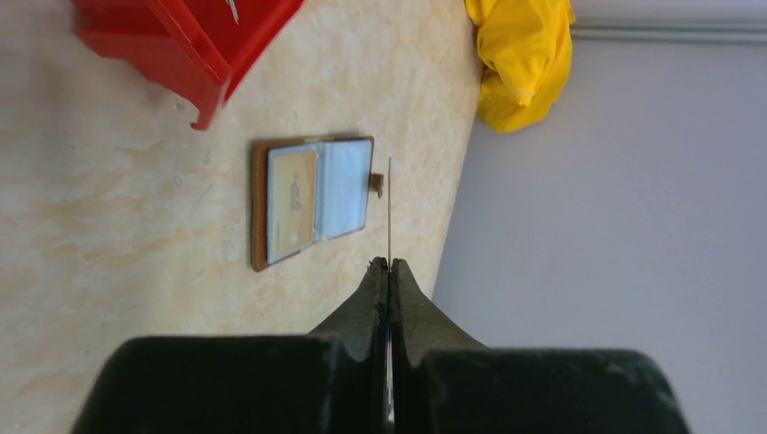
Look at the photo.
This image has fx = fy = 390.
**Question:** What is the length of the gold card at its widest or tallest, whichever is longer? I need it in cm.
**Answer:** approximately 8.7 centimetres

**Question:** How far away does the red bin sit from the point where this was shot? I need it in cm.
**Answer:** approximately 14.8 centimetres

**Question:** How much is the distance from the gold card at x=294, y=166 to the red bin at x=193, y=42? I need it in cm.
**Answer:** approximately 17.4 centimetres

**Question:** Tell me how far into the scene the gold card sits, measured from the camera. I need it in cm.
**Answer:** approximately 32.0 centimetres

